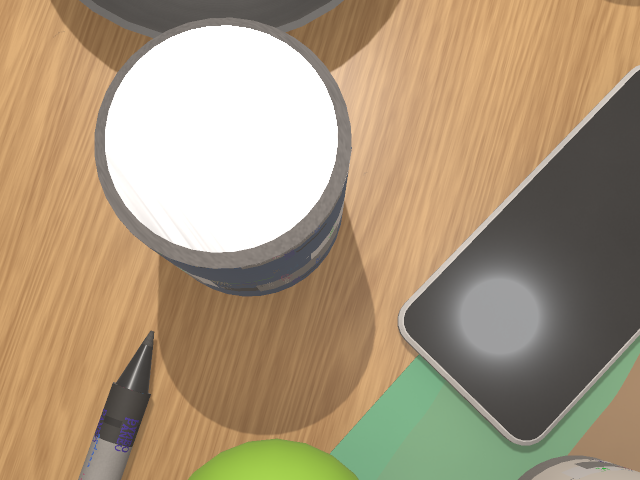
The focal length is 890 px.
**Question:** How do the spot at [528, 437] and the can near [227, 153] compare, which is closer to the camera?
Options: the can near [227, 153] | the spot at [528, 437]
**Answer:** the can near [227, 153]

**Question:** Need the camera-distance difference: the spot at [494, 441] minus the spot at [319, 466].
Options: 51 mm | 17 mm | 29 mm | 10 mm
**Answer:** 51 mm

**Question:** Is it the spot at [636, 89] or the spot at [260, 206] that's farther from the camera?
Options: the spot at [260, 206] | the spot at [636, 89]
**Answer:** the spot at [636, 89]

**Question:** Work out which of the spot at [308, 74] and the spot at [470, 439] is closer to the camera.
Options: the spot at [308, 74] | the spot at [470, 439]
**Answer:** the spot at [308, 74]

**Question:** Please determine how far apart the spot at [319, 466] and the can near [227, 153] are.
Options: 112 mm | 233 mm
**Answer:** 112 mm

